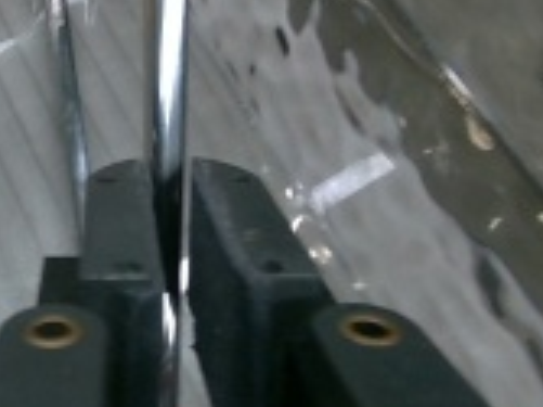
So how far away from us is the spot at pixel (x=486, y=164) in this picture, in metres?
0.156 metres or so.
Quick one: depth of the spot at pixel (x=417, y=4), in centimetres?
The depth is 20.9 centimetres.
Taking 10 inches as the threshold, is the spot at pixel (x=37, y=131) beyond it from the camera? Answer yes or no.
No.
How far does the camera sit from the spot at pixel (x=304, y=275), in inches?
Its depth is about 3.1 inches.
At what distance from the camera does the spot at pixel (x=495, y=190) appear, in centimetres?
That's 15.7 centimetres.
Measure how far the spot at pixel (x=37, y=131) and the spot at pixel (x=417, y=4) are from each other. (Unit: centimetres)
Roughly 11.5 centimetres.
